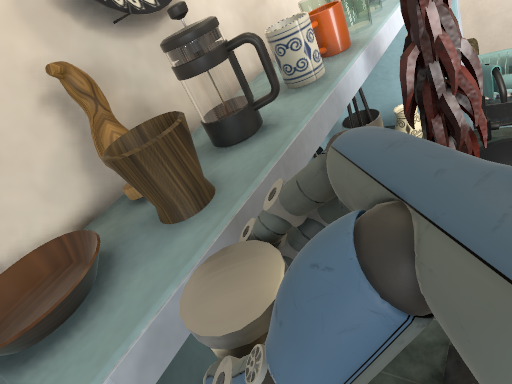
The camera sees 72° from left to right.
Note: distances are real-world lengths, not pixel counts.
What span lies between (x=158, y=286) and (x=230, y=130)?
10.49 inches

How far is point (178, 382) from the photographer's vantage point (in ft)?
2.111

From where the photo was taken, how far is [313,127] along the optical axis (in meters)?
0.512

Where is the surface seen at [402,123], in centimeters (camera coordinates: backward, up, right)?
(-109.1, 21.2, 45.4)

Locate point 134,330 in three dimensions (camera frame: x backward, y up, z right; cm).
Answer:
(-29.5, -11.6, -10.2)

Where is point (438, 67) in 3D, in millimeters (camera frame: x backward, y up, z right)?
(-584, 207, 303)

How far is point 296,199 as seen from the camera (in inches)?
9.10

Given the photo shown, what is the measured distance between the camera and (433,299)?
9.3 cm

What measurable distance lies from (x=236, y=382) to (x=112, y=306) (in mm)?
203

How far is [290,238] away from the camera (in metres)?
0.284

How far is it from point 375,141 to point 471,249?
0.254 feet

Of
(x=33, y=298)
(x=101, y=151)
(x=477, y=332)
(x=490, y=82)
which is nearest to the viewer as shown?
(x=477, y=332)

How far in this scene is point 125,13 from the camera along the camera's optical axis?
1.891 feet

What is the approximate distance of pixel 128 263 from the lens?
0.385m

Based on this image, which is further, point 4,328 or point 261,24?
point 261,24

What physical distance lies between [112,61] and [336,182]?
0.514m

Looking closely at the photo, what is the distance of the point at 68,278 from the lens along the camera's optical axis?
401 mm

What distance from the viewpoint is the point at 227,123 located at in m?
0.513

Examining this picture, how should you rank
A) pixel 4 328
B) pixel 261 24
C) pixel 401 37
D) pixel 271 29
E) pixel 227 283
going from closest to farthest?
pixel 227 283 < pixel 4 328 < pixel 271 29 < pixel 261 24 < pixel 401 37

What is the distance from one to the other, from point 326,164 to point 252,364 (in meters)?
0.113

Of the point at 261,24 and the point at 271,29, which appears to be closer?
the point at 271,29

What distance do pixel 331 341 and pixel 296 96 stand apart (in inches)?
20.78

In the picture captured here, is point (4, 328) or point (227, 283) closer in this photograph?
point (227, 283)
